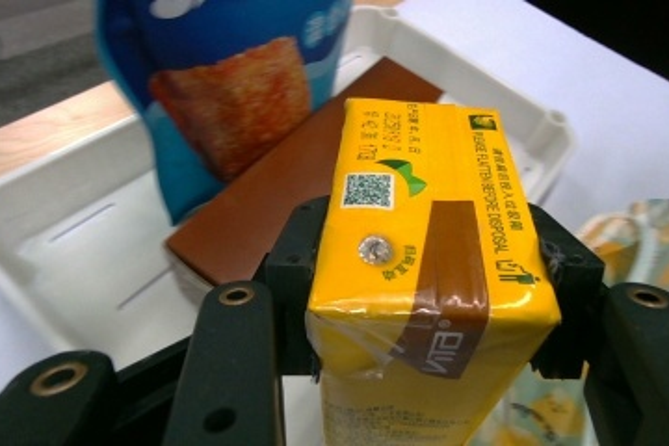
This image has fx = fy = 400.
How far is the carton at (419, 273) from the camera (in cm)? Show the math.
Real size ≈ 4.1 cm
Endpoints: (316, 270), (546, 277)
Size in pixels = √((546 − 316)² + (277 − 270)²) = 230 px
Depth = focal length × real size / size in pixels = 400 × 4.1 / 230 = 7.1 cm
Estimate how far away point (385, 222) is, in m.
0.076
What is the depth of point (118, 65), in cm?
14.2
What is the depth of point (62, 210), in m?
0.215
